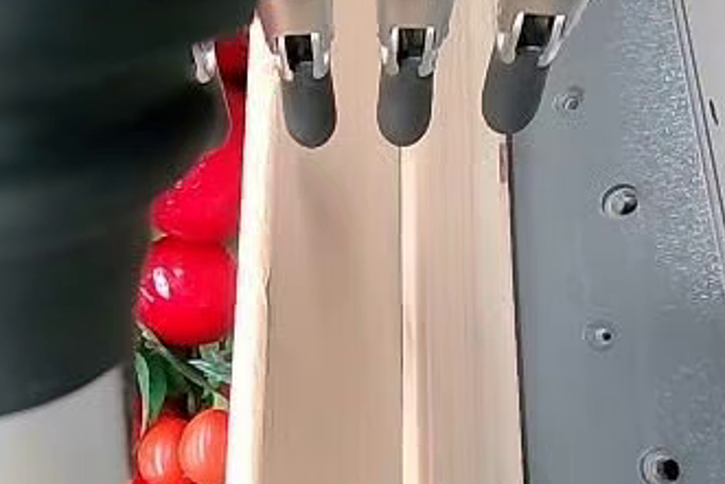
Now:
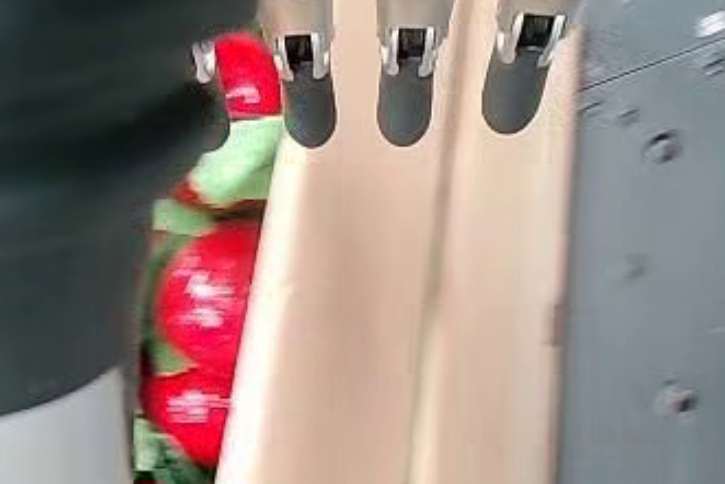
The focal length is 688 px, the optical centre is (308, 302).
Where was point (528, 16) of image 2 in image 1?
on the gripper
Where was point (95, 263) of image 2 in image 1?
on the gripper
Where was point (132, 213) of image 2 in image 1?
on the gripper
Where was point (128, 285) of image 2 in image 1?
on the gripper
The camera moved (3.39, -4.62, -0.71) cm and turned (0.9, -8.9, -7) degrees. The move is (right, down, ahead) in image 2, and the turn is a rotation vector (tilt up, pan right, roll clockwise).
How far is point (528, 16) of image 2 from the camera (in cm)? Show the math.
In image 1: it moves with the camera, so can't triangulate
Depth ≈ 12.5 cm
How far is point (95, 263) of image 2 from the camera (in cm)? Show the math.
In image 1: it moves with the camera, so can't triangulate
Depth ≈ 5.8 cm
